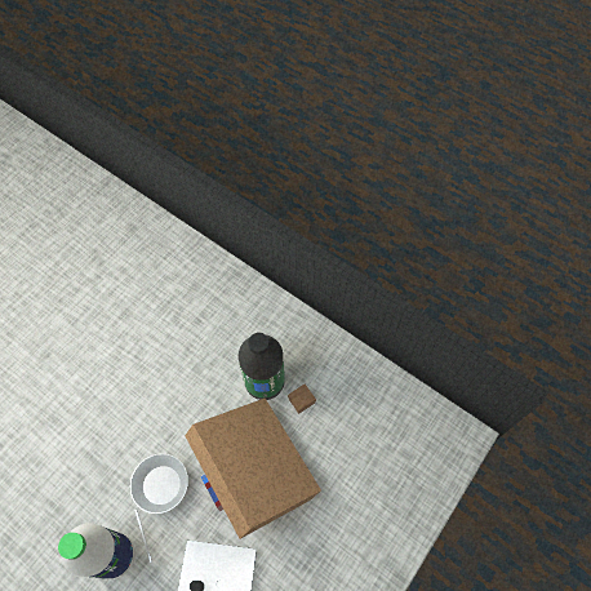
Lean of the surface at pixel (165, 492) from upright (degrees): 90
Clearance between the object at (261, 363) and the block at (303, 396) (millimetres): 17
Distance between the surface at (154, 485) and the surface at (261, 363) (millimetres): 271
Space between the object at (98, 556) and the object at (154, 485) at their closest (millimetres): 43
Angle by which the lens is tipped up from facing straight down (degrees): 26
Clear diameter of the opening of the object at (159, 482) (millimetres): 87
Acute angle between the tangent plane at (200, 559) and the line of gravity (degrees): 90
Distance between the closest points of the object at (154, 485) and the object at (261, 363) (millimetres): 155
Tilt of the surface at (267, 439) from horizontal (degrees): 32
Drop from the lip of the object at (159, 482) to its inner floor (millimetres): 21
